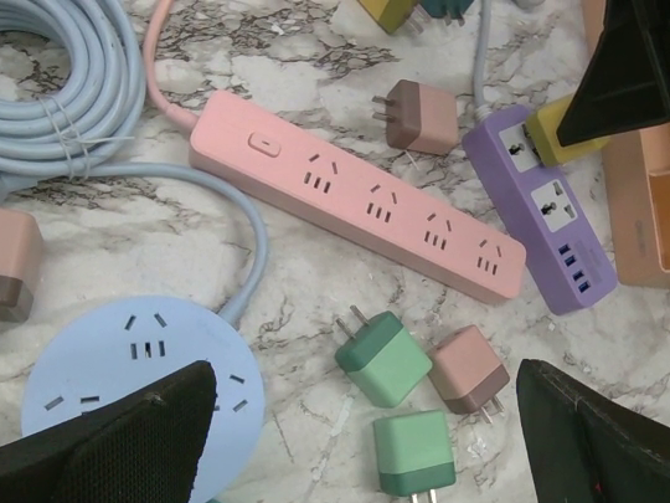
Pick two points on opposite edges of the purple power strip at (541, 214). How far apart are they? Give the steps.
Real size ≈ 15.6 cm
Edge pixels: (490, 116), (590, 306)
Size in pixels = √((590 - 490)² + (306 - 116)²) = 215 px
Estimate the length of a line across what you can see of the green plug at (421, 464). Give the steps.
Real size ≈ 4.5 cm
Edge pixels: (379, 471), (453, 460)
Size in pixels = √((453 - 379)² + (471 - 460)²) = 75 px
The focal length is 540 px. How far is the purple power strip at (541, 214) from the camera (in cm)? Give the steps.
Distance from the camera = focal length × real size / size in pixels = 540 × 15.6 / 215 = 39.2 cm
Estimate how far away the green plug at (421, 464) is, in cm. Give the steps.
Distance from the camera = focal length × real size / size in pixels = 540 × 4.5 / 75 = 32.4 cm
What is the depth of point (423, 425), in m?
0.321
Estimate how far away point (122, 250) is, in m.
0.292
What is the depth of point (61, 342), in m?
0.246
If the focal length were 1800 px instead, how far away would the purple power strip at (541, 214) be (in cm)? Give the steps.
Distance from the camera = focal length × real size / size in pixels = 1800 × 15.6 / 215 = 130.6 cm
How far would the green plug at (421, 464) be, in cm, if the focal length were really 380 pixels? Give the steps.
Distance from the camera = focal length × real size / size in pixels = 380 × 4.5 / 75 = 22.8 cm
